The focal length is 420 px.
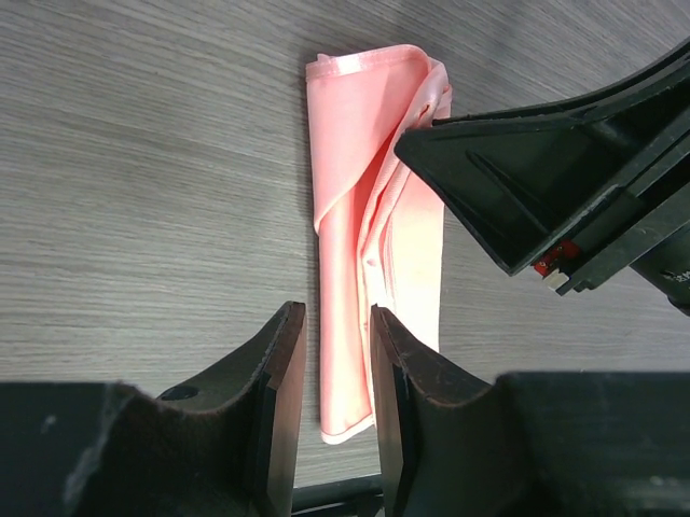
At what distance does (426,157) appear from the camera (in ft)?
0.634

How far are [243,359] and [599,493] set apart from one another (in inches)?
3.02

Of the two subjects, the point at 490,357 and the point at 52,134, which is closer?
the point at 52,134

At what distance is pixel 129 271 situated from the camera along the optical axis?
0.210 m

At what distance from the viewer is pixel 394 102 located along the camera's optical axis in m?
0.216

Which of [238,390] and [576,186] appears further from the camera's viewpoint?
[576,186]

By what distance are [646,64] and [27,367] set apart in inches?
18.33

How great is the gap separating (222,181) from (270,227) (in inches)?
1.45

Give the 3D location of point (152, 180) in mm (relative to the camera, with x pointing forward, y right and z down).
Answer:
(201, -92, -38)

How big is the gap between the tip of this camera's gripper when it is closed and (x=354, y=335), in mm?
128

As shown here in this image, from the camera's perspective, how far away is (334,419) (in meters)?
0.292

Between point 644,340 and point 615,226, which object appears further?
point 644,340

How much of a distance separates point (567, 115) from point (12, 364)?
26.5cm

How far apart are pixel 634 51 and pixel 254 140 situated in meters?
0.305

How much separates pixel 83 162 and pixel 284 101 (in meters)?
0.098

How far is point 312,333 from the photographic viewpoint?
0.276m

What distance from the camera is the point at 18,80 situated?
16.6cm

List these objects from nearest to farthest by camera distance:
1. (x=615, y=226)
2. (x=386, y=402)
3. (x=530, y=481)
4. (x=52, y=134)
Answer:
1. (x=530, y=481)
2. (x=386, y=402)
3. (x=615, y=226)
4. (x=52, y=134)

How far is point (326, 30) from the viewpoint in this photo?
213 millimetres

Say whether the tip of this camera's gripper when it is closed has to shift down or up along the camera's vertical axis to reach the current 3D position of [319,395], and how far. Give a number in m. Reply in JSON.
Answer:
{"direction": "down", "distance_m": 0.077}

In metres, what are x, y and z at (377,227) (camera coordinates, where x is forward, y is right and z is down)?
(0.242, 0.018, -0.019)

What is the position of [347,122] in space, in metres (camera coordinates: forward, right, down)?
(0.212, 0.001, -0.070)

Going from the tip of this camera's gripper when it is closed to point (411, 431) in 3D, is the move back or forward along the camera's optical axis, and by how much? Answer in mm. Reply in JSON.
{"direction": "back", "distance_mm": 84}

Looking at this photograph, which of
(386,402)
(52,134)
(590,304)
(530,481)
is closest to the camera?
(530,481)

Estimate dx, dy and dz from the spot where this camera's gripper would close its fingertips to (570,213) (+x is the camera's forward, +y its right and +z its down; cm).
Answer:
(0.9, 8.8, -3.6)

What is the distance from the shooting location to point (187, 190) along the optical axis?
210 millimetres

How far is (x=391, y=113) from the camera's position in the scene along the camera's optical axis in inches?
8.57
